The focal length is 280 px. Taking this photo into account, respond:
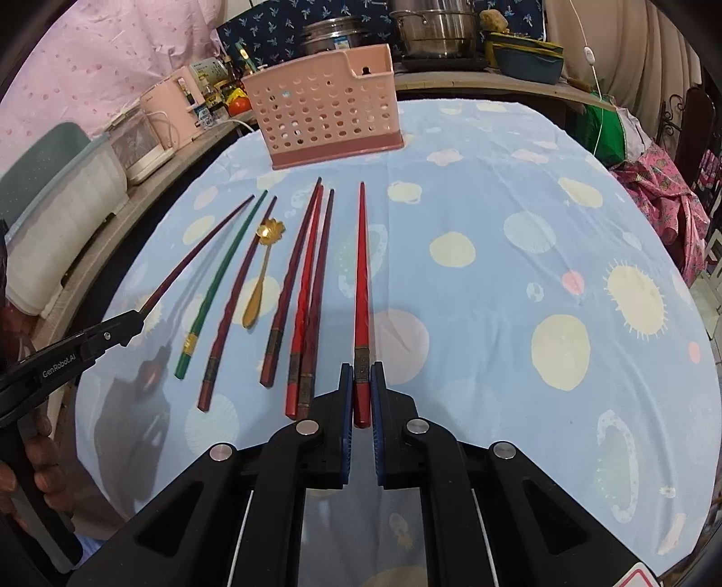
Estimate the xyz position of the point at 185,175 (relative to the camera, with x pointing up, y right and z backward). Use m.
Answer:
(0.277, -0.385, -0.471)

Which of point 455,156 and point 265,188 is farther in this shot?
point 265,188

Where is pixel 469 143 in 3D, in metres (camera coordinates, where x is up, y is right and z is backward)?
(0.205, 0.136, -0.298)

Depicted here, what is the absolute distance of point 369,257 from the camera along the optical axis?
0.208 meters

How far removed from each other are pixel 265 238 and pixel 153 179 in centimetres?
51.8

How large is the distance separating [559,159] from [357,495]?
0.395 meters

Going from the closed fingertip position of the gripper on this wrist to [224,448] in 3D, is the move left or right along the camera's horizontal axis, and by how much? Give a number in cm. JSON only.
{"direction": "left", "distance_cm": 3.8}

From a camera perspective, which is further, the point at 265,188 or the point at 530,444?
the point at 265,188

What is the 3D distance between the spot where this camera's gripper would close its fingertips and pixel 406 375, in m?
0.032

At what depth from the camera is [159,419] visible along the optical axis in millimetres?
160

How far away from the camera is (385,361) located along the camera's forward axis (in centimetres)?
15.9

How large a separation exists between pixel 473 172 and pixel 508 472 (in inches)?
10.89

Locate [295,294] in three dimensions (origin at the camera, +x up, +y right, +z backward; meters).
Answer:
(0.007, -0.050, -0.202)

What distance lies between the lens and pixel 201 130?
0.638 m

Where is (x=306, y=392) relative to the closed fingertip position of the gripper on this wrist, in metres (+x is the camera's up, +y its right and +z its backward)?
(-0.014, -0.033, -0.022)

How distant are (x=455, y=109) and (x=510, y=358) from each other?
0.464m

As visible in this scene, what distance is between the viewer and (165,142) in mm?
571

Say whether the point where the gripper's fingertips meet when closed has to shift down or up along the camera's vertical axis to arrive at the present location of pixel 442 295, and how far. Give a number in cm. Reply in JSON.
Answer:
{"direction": "up", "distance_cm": 4.2}

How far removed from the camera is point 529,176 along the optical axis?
23.5 cm

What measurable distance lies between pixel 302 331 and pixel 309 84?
287 millimetres

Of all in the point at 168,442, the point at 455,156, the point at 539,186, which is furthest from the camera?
the point at 455,156

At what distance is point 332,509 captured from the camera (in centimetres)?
11.2

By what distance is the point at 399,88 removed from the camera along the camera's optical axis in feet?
1.779

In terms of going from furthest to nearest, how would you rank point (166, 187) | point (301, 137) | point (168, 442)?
point (166, 187)
point (301, 137)
point (168, 442)

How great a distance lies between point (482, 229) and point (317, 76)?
255 millimetres

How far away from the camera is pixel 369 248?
21.4 centimetres

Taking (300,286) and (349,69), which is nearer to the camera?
(300,286)
